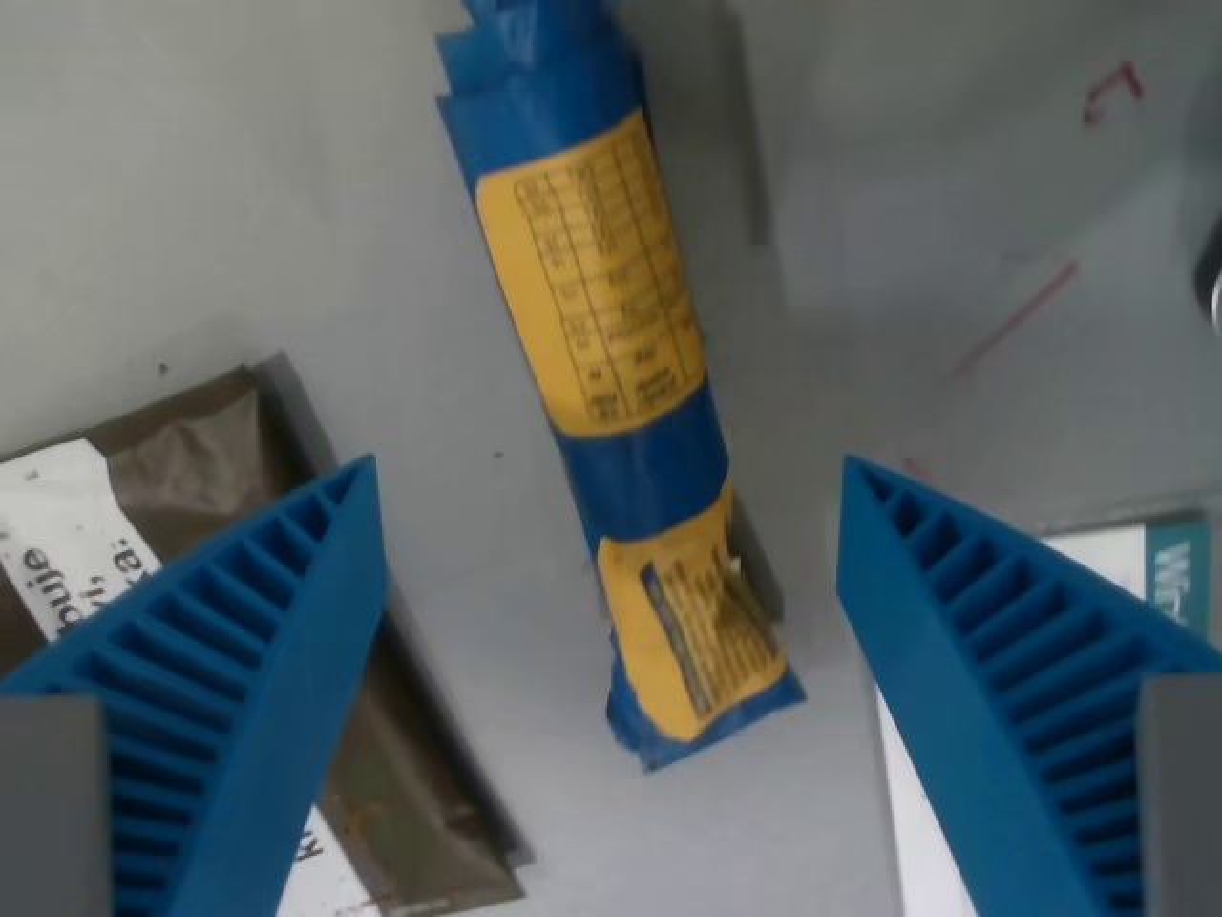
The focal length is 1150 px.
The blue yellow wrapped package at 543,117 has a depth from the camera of 184 millimeters.
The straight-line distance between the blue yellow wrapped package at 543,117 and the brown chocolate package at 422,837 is 175 millimeters.
